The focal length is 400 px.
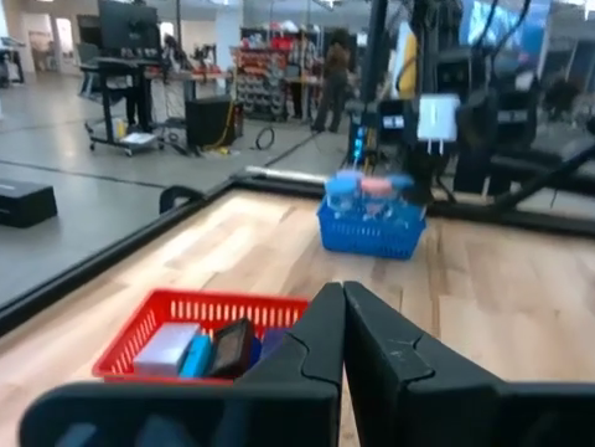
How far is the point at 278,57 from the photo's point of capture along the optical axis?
488.9 centimetres

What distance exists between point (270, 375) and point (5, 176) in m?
4.153

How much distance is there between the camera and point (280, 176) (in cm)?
87.4

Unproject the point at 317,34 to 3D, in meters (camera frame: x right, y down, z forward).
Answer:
(0.243, -2.218, 4.710)

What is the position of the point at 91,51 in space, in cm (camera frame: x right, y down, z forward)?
(-203.5, -169.4, 398.7)

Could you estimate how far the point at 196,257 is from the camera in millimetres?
545

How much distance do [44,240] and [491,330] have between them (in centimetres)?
259.6

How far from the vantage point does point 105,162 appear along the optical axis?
12.998 feet

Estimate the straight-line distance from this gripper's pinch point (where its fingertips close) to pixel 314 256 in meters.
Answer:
0.458

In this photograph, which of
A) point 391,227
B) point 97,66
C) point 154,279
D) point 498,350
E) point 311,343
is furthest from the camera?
point 97,66

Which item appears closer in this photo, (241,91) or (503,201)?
(503,201)

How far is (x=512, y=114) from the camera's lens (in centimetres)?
46.2

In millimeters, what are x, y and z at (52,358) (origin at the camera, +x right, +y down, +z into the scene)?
(-218, 120, 357)

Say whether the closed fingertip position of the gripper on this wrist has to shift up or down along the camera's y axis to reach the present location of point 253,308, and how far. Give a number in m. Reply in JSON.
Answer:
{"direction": "down", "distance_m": 0.057}

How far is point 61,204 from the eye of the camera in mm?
2909

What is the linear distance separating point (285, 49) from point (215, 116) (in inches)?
50.02

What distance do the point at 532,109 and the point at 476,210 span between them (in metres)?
0.298

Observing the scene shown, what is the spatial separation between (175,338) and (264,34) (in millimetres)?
5101

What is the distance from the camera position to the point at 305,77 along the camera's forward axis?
486.7 centimetres

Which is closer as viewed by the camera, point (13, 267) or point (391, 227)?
point (391, 227)

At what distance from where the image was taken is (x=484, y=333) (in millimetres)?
421

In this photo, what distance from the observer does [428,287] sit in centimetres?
50.4

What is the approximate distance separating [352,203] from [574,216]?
479mm

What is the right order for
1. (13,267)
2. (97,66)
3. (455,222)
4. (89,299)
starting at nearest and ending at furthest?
(89,299), (455,222), (13,267), (97,66)

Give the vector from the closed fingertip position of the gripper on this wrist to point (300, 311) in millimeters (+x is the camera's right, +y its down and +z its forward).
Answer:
(-9, 59, 252)

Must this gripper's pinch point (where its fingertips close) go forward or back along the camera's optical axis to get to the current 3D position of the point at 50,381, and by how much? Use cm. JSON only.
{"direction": "forward", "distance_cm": 22.2}

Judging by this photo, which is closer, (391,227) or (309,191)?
(391,227)
